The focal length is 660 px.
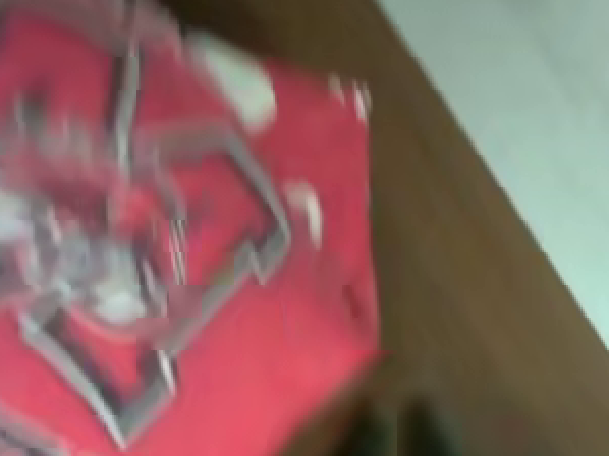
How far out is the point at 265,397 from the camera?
0.281 meters

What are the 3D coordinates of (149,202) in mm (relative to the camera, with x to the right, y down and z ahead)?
(-62, -11, 284)

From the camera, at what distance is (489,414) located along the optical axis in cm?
52.2

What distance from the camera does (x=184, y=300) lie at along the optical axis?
27.3 cm

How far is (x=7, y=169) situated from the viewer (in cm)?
26.0

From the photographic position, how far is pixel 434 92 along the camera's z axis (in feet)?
2.031

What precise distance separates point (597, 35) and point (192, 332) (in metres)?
0.423

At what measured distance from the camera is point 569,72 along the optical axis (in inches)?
21.34

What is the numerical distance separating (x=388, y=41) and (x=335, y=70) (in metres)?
0.084

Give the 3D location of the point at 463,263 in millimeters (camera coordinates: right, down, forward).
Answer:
(138, 31, 562)

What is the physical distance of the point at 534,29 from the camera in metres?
0.544

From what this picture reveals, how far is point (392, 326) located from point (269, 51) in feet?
0.754

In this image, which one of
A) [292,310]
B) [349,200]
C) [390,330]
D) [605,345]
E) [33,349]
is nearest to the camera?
[33,349]

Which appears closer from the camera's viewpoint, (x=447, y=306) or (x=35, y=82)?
(x=35, y=82)

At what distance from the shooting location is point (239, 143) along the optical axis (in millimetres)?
311

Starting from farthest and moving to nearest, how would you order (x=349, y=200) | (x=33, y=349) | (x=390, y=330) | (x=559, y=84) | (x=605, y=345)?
(x=605, y=345), (x=559, y=84), (x=390, y=330), (x=349, y=200), (x=33, y=349)

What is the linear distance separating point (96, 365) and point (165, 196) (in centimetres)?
7.4

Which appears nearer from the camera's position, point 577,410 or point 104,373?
point 104,373

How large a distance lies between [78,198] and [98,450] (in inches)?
3.69

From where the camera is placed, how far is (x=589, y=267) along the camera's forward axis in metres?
0.628

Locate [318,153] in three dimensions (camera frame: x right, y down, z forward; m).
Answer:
(0.009, -0.040, 0.356)

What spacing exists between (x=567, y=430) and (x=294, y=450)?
0.936 feet

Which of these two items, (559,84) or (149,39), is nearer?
(149,39)
